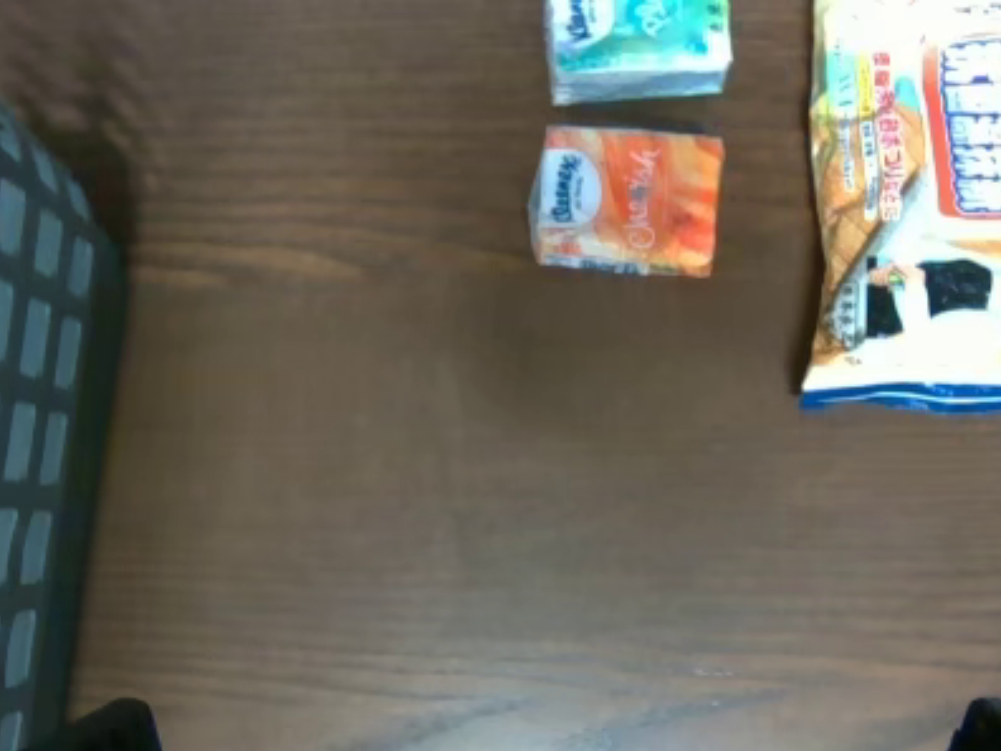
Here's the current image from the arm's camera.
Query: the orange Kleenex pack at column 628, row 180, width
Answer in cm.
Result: ~7.3 cm
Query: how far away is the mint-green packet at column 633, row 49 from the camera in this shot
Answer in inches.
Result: ~13.0 in
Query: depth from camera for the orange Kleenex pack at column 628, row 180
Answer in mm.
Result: ~325 mm
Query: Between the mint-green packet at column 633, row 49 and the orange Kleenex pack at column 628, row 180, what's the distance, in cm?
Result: ~5.5 cm
